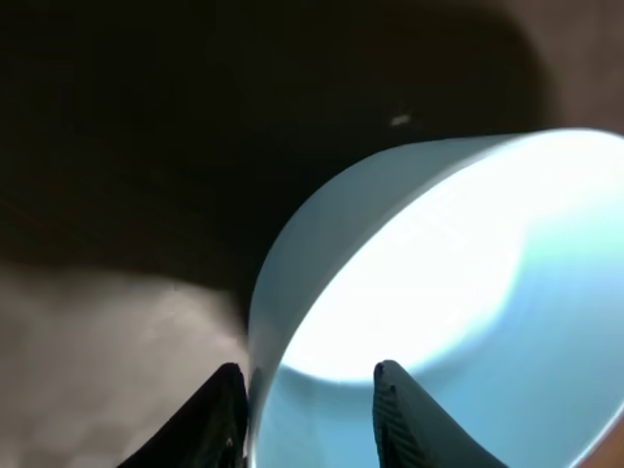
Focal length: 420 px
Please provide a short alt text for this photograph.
A light-blue bowl is seen close up beside the dark fingers of a gripper.
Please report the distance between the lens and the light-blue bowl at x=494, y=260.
Its depth is about 5 in.
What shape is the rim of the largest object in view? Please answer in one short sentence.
The rim is rounded and appears as an oval from this angle.
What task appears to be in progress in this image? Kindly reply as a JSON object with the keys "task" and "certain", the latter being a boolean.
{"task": "grasping or moving a light-blue bowl with a gripper", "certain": false}
